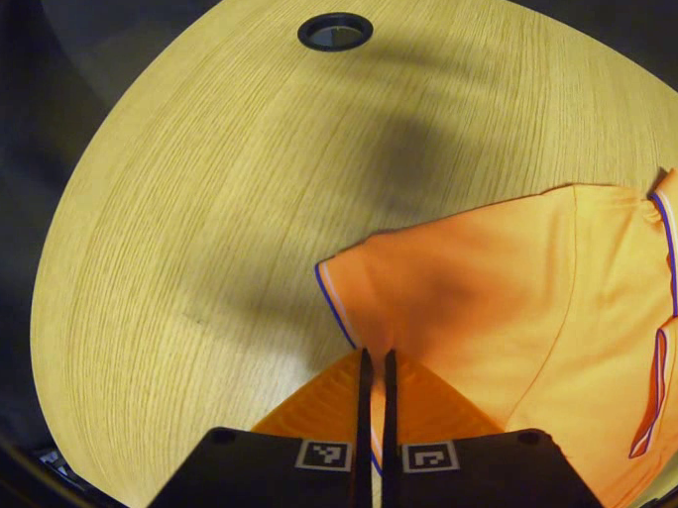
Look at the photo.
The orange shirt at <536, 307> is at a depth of 15.2 cm.
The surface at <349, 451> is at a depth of 6.9 cm.
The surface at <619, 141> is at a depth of 15.7 cm.
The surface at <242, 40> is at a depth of 20.9 cm.
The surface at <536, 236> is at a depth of 15.9 cm.
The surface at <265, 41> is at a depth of 20.6 cm.
